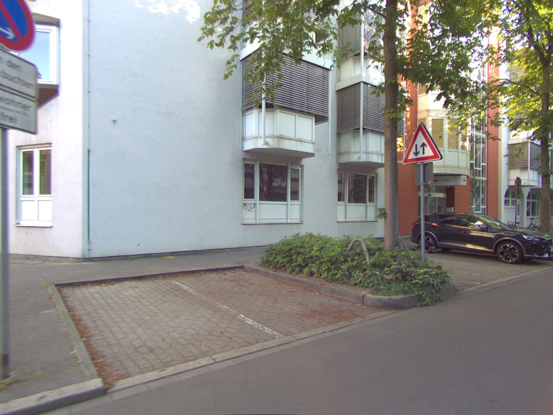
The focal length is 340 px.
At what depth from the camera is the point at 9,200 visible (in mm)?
9137

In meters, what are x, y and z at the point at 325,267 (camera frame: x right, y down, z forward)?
(1.00, 1.18, 7.04)

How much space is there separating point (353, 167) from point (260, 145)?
5714 mm

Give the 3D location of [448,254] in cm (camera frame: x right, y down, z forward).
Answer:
(595, 156, 1198)

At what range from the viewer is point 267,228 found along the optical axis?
39.7ft

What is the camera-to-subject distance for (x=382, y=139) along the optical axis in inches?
268

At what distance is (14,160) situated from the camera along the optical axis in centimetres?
916

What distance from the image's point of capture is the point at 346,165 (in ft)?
48.5

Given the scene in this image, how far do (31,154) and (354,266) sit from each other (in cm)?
881

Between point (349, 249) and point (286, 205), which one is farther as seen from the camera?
point (286, 205)

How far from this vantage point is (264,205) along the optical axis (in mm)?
12128

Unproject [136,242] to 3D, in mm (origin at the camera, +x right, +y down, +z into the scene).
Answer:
(-3881, 942, 9260)

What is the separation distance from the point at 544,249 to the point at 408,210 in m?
7.28

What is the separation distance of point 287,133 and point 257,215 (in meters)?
2.89

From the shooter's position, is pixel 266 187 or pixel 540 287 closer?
pixel 540 287

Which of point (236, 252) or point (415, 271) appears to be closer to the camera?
point (415, 271)

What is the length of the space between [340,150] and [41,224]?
10708 millimetres

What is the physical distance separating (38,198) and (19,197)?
2.37 feet

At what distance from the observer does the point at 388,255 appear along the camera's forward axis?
22.2 feet

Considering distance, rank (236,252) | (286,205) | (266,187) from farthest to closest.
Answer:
(266,187)
(286,205)
(236,252)

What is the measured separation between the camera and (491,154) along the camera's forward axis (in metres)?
25.1

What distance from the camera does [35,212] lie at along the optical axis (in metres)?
8.99

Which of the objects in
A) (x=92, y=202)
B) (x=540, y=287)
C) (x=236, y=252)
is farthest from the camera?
(x=236, y=252)
